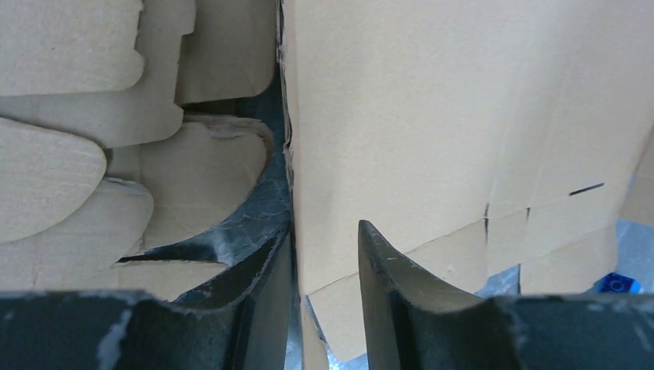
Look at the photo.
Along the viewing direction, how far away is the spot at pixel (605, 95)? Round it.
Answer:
~32 centimeters
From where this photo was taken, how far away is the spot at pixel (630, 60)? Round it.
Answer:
~32 centimeters
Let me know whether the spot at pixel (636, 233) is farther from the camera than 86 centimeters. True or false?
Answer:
false
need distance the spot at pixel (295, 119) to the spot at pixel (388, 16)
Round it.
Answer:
~7 centimeters
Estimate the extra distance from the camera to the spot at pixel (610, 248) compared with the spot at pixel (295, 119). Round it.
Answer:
~29 centimeters
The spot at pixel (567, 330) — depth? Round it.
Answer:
~3 centimeters
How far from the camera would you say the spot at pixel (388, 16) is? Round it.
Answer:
~18 centimeters
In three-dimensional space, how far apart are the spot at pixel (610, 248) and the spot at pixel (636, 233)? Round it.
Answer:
~9 centimeters
